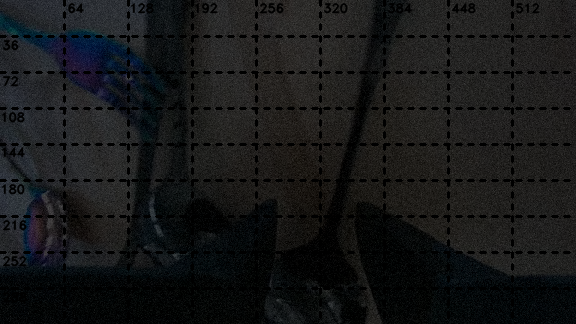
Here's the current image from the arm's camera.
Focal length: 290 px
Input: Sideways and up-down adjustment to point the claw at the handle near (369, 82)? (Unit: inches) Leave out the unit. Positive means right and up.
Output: [0.7, 1.9]
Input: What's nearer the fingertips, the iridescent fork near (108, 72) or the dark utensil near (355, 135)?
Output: dark utensil
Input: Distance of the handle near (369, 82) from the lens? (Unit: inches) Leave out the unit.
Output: 4.2
